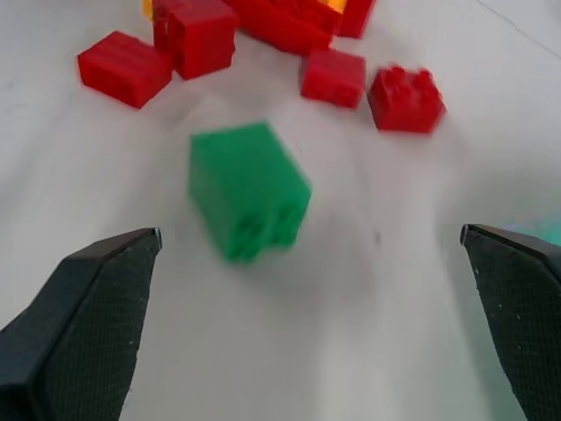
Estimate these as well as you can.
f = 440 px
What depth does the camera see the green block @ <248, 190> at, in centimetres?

14.4 cm

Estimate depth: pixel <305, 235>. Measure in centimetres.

17.7 cm

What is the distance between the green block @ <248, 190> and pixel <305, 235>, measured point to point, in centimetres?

4.2 cm

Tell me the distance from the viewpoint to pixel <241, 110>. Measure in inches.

8.5 in

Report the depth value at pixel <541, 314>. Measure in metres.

0.072 m

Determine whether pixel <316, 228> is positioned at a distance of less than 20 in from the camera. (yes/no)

yes

